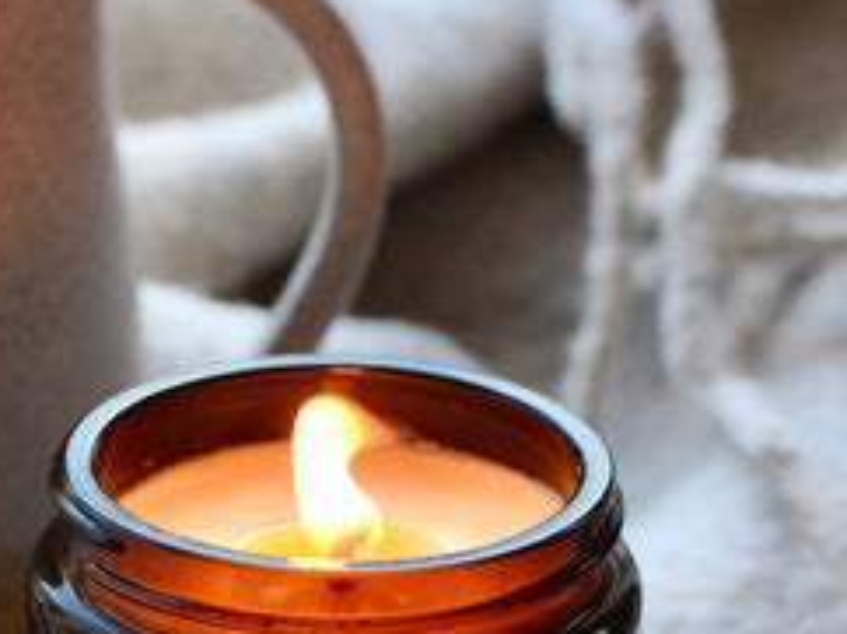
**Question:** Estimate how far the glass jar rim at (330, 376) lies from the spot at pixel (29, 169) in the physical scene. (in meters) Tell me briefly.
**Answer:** Roughly 0.065 m in a straight line.

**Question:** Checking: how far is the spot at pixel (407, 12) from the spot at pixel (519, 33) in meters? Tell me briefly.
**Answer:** Estimated: 0.019 m.

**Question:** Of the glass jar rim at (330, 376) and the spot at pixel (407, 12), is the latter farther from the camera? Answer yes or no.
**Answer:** Yes

